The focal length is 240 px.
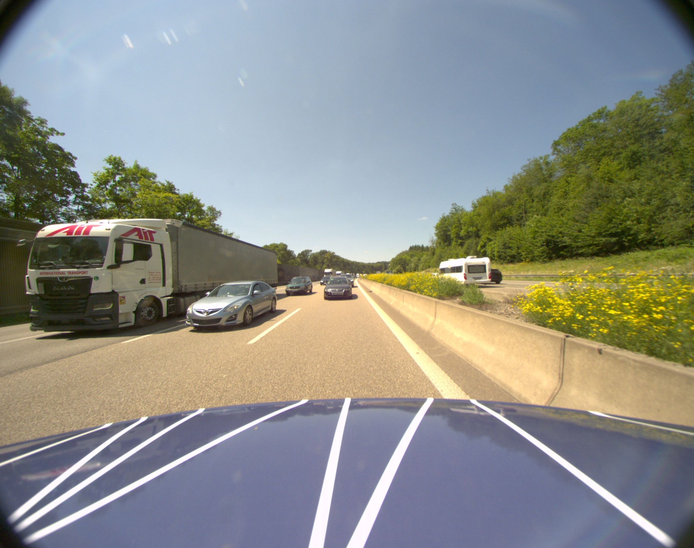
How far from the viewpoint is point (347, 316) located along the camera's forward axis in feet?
32.1

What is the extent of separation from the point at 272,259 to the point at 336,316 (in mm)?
13947

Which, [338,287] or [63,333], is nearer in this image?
[63,333]

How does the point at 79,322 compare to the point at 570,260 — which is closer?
the point at 79,322

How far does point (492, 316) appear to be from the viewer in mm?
5253

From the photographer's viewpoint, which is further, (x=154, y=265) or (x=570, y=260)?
(x=570, y=260)

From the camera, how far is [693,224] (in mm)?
22178

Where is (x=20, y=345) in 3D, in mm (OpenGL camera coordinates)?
(-9380, -1962, -6968)

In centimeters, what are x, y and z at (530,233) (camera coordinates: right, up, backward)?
(2898, 693, -3891)

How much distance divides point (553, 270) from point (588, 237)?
4984mm

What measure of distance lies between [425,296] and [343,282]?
9.55 m

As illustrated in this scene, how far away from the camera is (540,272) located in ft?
102

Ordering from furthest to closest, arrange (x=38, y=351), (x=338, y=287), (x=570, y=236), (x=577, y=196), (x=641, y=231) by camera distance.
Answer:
(x=577, y=196) > (x=570, y=236) > (x=641, y=231) > (x=338, y=287) > (x=38, y=351)

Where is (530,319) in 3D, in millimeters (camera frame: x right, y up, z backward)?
(2503, -593, -3357)

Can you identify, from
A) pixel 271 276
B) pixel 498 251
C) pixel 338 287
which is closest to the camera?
pixel 338 287

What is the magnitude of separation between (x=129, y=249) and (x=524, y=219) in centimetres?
6245

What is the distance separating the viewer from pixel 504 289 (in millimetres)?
18669

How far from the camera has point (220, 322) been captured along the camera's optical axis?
7.06m

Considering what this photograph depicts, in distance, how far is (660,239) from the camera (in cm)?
2167

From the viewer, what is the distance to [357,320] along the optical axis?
8687mm

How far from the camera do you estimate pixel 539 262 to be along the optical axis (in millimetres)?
36535

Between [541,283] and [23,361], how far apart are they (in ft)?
106

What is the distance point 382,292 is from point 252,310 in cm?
881
